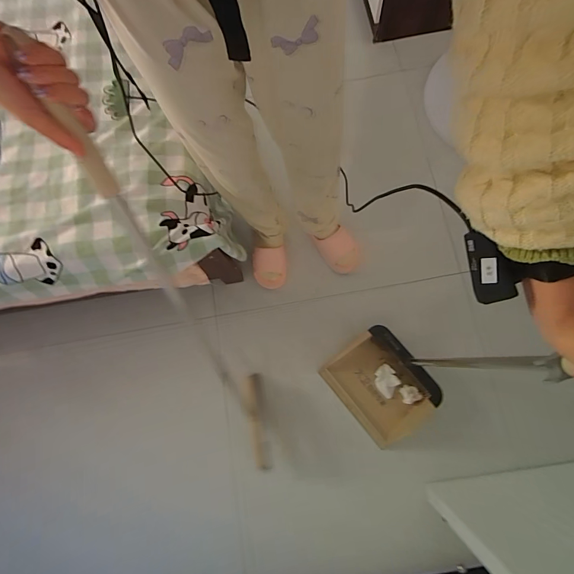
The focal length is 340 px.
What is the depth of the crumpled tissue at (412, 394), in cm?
100.0
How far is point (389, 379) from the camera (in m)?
0.988
